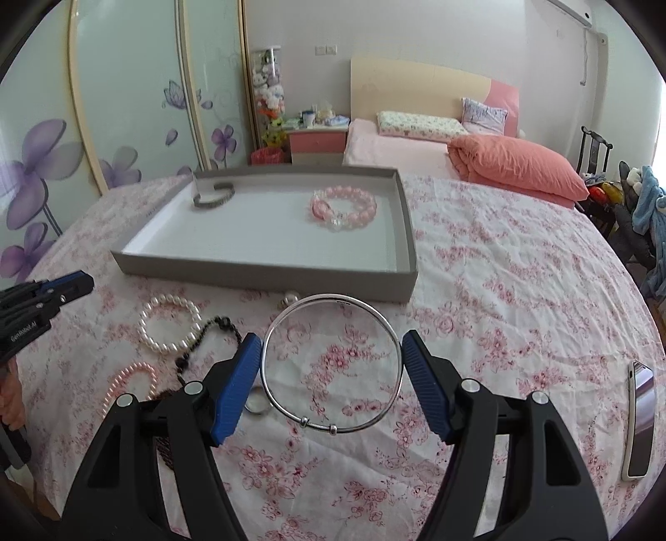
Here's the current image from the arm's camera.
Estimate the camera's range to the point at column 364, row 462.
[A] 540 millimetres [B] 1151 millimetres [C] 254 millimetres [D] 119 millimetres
D

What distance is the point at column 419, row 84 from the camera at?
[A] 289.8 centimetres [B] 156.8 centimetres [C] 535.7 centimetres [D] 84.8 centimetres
B

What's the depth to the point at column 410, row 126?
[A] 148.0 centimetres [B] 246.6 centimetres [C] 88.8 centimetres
A

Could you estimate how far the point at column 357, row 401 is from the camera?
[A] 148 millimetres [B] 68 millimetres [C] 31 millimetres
A

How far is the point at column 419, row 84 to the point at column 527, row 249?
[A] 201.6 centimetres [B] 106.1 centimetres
A

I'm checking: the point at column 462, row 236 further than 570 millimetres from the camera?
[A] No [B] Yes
A

